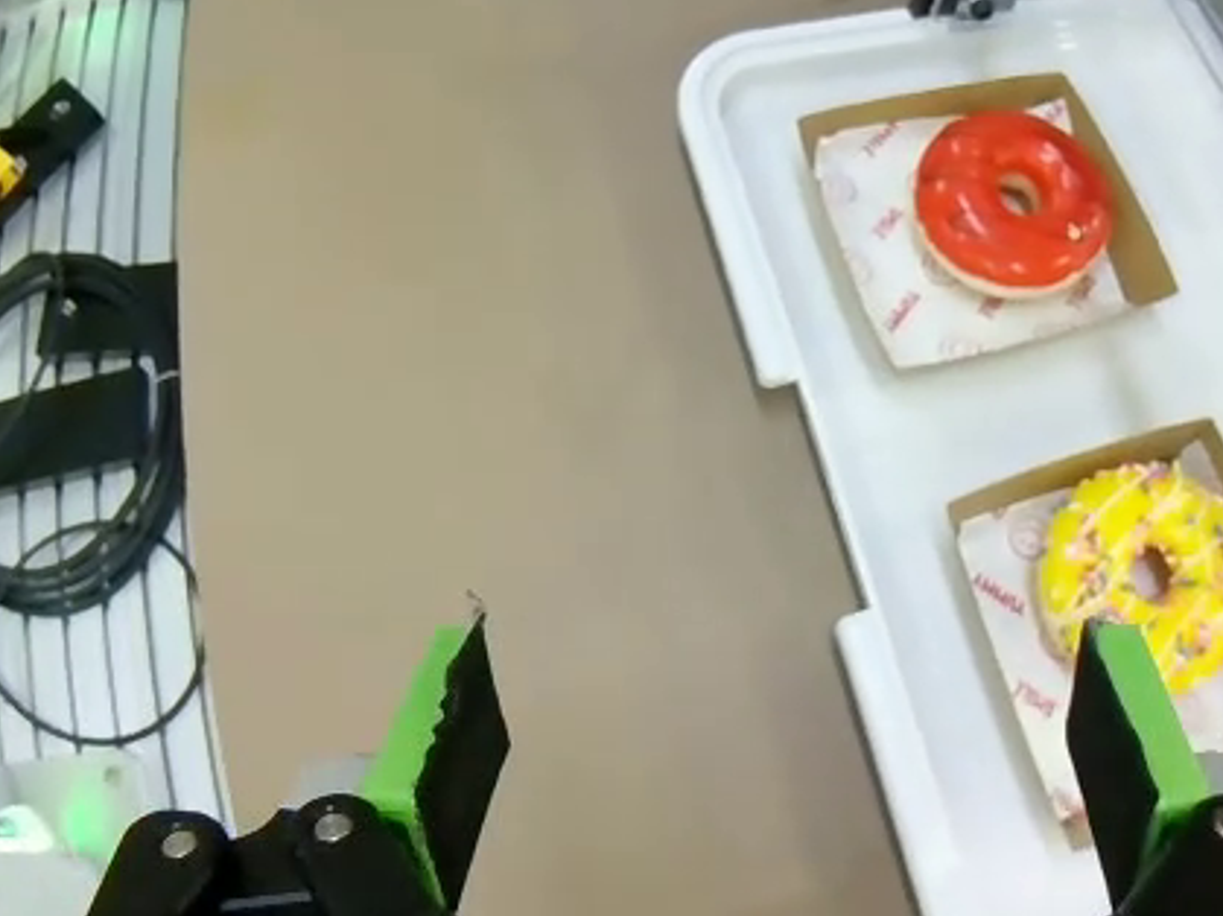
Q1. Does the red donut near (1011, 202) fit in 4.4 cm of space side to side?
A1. no

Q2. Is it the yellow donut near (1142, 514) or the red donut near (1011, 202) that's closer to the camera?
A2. the yellow donut

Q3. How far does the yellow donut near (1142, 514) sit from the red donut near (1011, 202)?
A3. 158 mm

